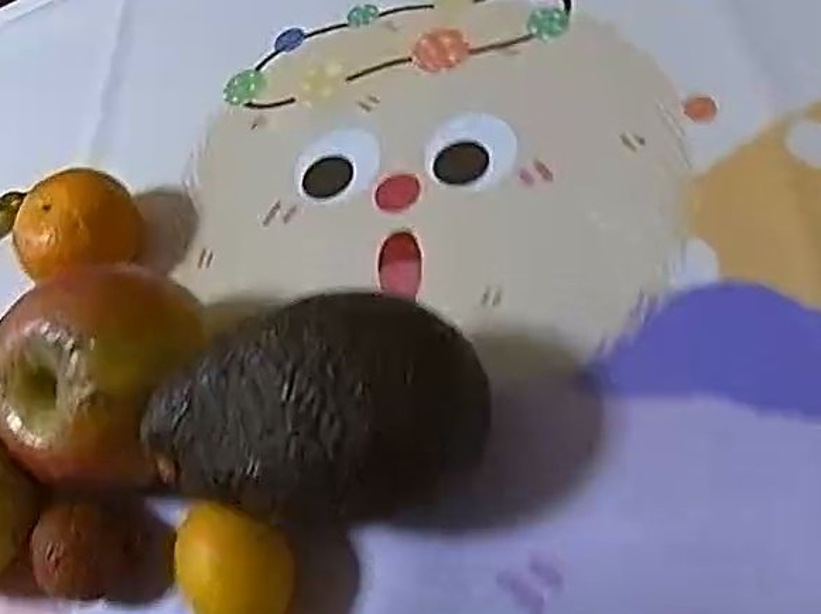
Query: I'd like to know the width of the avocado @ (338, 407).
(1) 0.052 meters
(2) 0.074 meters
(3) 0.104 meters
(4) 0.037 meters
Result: 1
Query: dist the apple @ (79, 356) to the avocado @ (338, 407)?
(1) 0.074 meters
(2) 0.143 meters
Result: 1
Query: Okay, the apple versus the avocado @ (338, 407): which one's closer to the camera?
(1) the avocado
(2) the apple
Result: 1
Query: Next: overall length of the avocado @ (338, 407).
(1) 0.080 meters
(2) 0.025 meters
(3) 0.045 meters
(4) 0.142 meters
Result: 1
